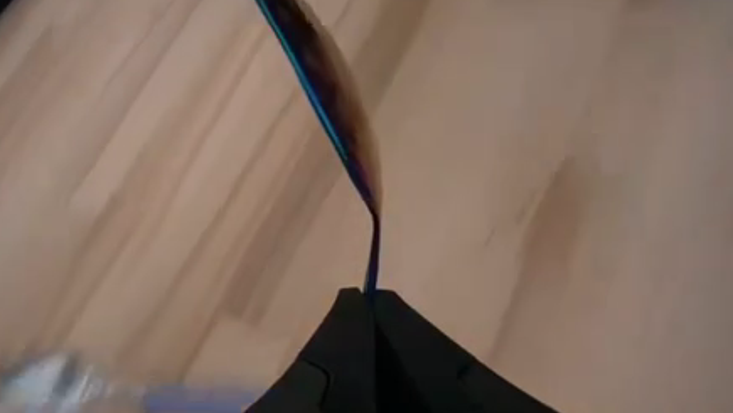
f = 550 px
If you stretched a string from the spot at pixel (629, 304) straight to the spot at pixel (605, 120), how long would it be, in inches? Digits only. 4.3
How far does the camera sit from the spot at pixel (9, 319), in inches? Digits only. 10.8
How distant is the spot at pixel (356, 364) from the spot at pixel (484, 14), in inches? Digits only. 12.9
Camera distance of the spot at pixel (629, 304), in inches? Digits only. 11.2
